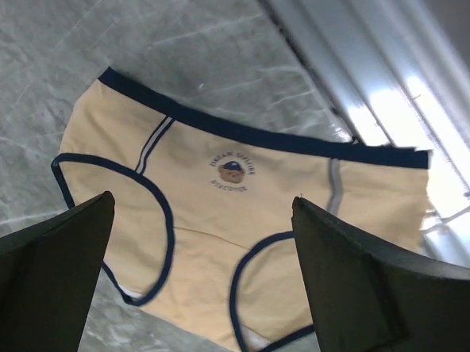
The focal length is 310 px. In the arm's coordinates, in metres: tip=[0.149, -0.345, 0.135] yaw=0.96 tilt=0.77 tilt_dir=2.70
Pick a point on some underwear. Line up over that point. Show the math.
Underwear: pixel (204, 185)
Where the gripper would land: (232, 168)
Gap right in the picture ~ -0.024 m
Gap up in the picture ~ -0.016 m
Picture right, in the arm's axes = (cos(yaw), sin(yaw)) = (cos(0.96), sin(0.96)) = (0.574, 0.819)
Picture up, in the arm's axes = (-sin(yaw), cos(yaw)) = (-0.819, 0.574)
Move = gap right * picture right + gap up * picture up = -0.024 * (0.574, 0.819) + (-0.016) * (-0.819, 0.574) = (-0.001, -0.029) m
Goal = tip + move = (0.149, -0.345) + (-0.001, -0.029) = (0.148, -0.374) m
Distance to move = sqrt((-0.001)**2 + (-0.029)**2) = 0.029 m
Lined up to begin with (within 0.02 m)? 0.029 >= 0.02, so no
